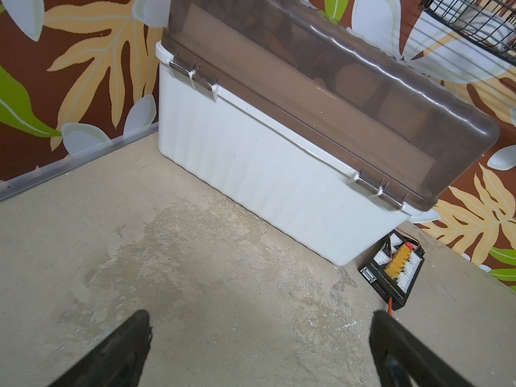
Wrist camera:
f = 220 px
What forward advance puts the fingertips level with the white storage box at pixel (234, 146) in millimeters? That'd be 197 millimeters.
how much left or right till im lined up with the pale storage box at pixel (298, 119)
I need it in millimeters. Looks like 41 millimeters to the right.
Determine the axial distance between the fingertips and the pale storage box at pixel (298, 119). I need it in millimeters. Approximately 168 millimeters.
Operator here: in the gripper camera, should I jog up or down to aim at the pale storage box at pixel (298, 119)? Go up.
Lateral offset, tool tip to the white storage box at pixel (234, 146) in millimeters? Just about 27 millimeters to the left.
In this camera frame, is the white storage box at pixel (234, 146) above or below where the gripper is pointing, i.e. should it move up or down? It's up.
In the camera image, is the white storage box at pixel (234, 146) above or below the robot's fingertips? The white storage box at pixel (234, 146) appears above the robot's fingertips in the camera image.
